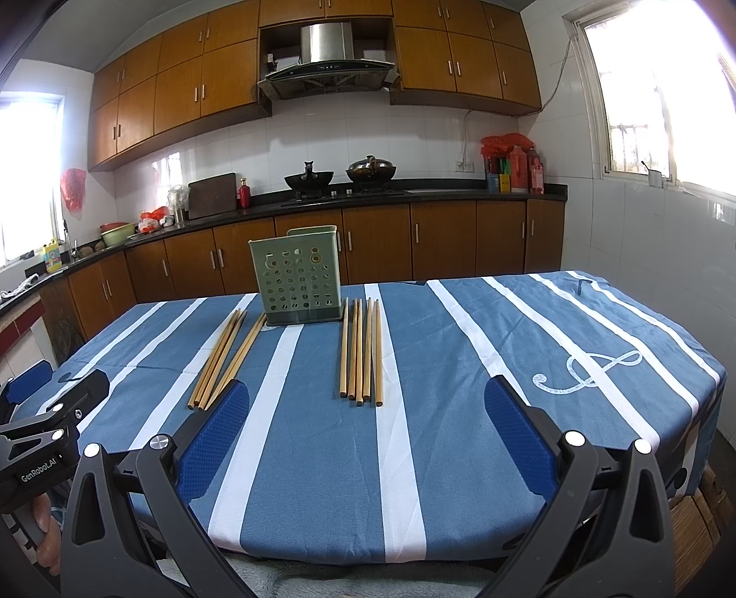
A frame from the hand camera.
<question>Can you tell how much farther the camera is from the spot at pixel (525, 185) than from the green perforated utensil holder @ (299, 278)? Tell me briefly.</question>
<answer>Something like 1.295 m.</answer>
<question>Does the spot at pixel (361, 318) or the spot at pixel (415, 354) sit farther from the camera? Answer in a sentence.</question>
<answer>The more distant is the spot at pixel (361, 318).</answer>
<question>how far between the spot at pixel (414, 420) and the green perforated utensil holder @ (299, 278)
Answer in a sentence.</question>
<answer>It comes to 0.276 m.</answer>
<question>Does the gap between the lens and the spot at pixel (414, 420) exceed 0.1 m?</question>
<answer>Yes</answer>
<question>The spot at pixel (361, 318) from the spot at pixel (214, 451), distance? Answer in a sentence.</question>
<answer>It comes to 0.376 m.</answer>
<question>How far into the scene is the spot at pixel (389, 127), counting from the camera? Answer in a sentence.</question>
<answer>The camera is 1.864 m from the spot at pixel (389, 127).</answer>
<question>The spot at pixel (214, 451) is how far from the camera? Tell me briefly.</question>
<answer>Roughly 0.075 m from the viewpoint.</answer>
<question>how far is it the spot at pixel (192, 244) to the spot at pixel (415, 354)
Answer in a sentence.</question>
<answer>That's roughly 1.638 m.</answer>
